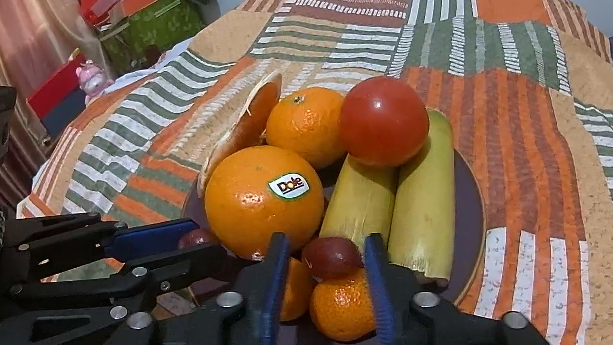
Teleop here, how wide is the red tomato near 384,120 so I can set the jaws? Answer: ~47 mm
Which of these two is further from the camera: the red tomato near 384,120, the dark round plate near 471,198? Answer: The dark round plate
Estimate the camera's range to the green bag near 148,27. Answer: ~1149 mm
